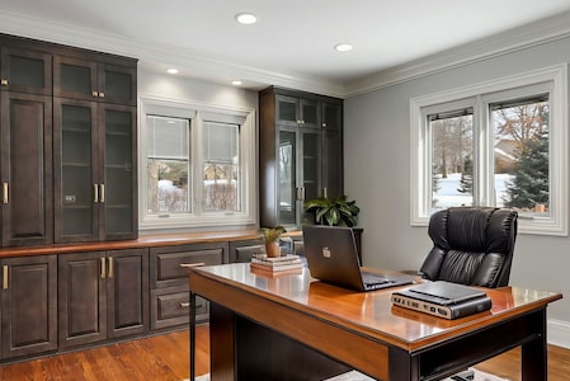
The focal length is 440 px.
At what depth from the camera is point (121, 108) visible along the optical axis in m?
3.83

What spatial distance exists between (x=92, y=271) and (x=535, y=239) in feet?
11.8

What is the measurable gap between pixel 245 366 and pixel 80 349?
6.00 ft

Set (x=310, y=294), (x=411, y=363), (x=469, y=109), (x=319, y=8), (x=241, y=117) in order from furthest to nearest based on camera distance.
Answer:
1. (x=241, y=117)
2. (x=469, y=109)
3. (x=319, y=8)
4. (x=310, y=294)
5. (x=411, y=363)

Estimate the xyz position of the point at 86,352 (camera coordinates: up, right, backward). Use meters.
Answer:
(-1.25, -1.54, -3.43)

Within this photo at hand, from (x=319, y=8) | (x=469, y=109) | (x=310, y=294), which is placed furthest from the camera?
(x=469, y=109)

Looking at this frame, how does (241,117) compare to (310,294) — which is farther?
(241,117)

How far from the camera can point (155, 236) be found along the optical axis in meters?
4.19

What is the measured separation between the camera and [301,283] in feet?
6.71

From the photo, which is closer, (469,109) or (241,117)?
(469,109)

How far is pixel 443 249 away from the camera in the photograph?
2788 mm

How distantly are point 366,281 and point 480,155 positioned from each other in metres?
2.65

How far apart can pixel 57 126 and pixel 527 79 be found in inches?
152

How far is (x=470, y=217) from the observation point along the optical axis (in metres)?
2.65

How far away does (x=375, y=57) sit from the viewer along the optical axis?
4.42m

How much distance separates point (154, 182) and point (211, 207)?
27.1 inches

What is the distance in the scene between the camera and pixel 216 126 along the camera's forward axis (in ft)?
15.9

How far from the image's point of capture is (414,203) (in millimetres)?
4610

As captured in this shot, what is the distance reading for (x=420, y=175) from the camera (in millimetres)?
4616

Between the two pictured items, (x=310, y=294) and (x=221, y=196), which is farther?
(x=221, y=196)

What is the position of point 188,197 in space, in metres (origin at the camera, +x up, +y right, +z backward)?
(-0.07, -1.02, -4.65)

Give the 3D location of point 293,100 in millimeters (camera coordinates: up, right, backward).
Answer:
(1016, 99, -5021)

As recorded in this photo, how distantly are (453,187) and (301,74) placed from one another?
6.66 feet
